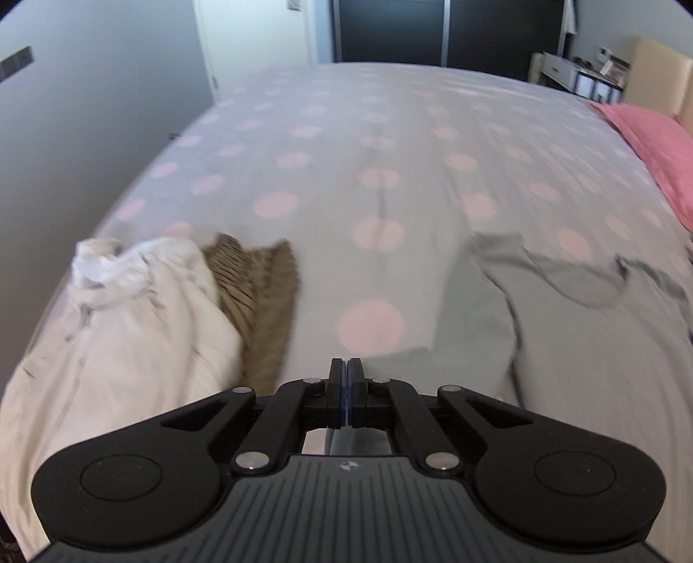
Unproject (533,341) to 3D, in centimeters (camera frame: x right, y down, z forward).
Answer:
(22.0, 6.4, 34.0)

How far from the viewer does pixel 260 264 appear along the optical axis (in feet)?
1.300

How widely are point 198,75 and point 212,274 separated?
2.194 metres

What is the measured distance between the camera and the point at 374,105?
820 millimetres

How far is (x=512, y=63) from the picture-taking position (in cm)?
173.4

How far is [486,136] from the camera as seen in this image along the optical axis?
697 mm

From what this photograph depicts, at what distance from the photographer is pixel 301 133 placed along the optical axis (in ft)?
2.315

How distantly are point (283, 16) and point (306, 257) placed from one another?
2.226m

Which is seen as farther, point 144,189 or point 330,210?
point 144,189

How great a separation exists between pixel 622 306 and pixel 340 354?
430 millimetres

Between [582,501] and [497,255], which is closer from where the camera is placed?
[582,501]

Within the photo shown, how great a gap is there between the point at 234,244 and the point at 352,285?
0.171 m

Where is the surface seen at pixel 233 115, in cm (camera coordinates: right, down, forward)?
(-36.0, -53.3, 84.2)

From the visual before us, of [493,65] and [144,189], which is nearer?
[144,189]

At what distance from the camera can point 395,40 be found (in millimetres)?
1775

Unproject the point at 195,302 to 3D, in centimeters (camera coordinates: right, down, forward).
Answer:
(-16.5, 1.4, 31.5)

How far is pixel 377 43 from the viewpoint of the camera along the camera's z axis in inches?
71.09

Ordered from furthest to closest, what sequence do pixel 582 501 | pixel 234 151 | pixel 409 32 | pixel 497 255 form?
pixel 409 32 → pixel 234 151 → pixel 497 255 → pixel 582 501

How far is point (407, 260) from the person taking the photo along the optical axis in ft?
1.407

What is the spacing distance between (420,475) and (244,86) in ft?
4.634

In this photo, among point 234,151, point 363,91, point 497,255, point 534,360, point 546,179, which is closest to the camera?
point 534,360

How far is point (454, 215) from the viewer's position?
0.490 m

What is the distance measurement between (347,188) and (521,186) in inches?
13.67
